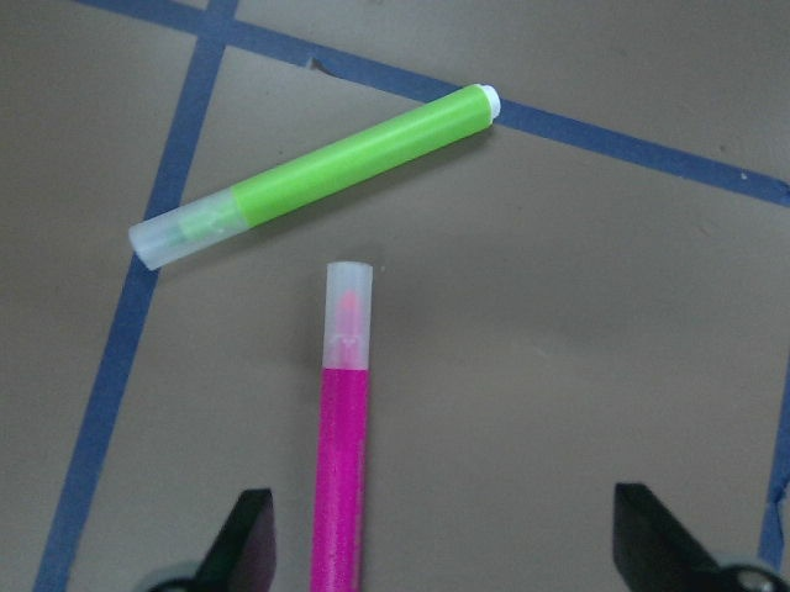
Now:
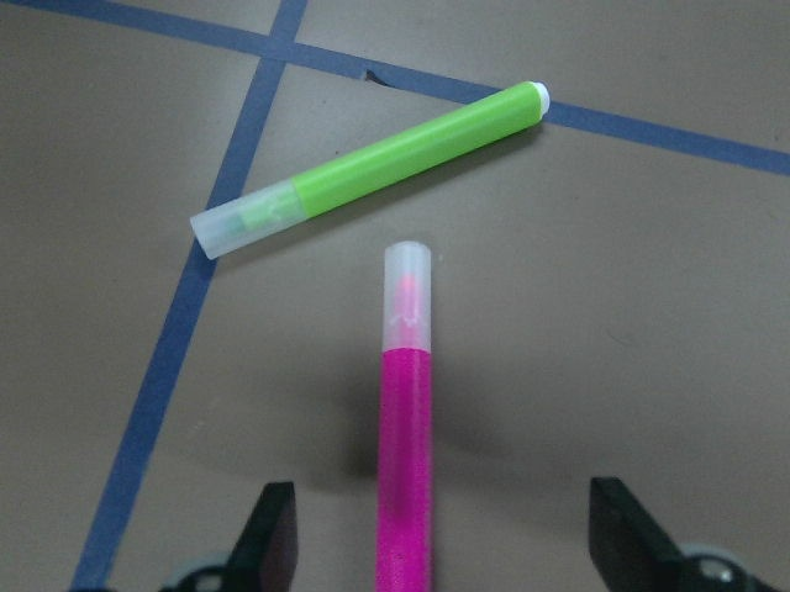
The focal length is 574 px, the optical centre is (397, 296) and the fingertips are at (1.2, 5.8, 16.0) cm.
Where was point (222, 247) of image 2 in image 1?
[163, 258]
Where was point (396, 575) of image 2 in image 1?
[331, 576]
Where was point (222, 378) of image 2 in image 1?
[169, 386]
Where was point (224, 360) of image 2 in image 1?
[170, 369]
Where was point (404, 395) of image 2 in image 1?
[341, 413]
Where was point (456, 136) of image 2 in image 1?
[402, 146]
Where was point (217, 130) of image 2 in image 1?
[154, 122]
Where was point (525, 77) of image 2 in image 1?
[477, 70]
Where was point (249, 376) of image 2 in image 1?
[195, 385]
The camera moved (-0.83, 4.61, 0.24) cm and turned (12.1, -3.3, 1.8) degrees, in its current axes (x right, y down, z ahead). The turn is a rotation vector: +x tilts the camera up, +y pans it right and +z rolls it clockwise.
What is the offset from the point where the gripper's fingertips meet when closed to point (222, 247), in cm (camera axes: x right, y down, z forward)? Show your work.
In image 1: (163, 258)
Lens distortion: small
Without the rotation = (163, 258) rotated by (-12.1, 3.3, -1.8) degrees = (200, 386)
Disparity in y = 386 - 247 = 139 px
Pixels from centre = 386 - 296 = 90 px
Depth = (focal length × move down - pixels from centre × move ahead) / disparity = (574 × 4.61 - 90 × 0.24) / 139 = (2646.14 - 21.6) / 139 = 2624.54 / 139 = 18.9 cm
Right of the camera = (x - centre x) × depth / focal length = (222 - 397) × 18.9 / 574 = -5.8 cm
Down from the camera = (y - centre y) × depth / focal length = (247 - 296) × 18.9 / 574 = -1.6 cm
Offset = (right, down, depth) - fingertips = (-5.8, -1.6, 18.9) - (1.2, 5.8, 16.0) = (-7.0, -7.4, 2.9) cm
If I closed now, would that point be between the fingertips? no
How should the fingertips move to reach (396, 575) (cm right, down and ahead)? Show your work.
In image 1: (331, 576)
Lens distortion: small
Without the rotation = (331, 576) rotated by (-12.1, 3.3, -1.8) degrees = (370, 746)
Disparity in y = 746 - 575 = 171 px
Pixels from centre = 746 - 296 = 450 px
Depth = (focal length × move down - pixels from centre × move ahead) / disparity = (574 × 4.61 - 450 × 0.24) / 171 = (2646.14 - 108) / 171 = 2538.14 / 171 = 14.8 cm
Right of the camera = (x - centre x) × depth / focal length = (396 - 397) × 14.8 / 574 = 0.0 cm
Down from the camera = (y - centre y) × depth / focal length = (575 - 296) × 14.8 / 574 = 7.2 cm
Offset = (right, down, depth) - fingertips = (0.0, 7.2, 14.8) - (1.2, 5.8, 16.0) = (-1.2, 1.4, -1.2) cm
If I closed now, would that point be between the fingertips? maybe
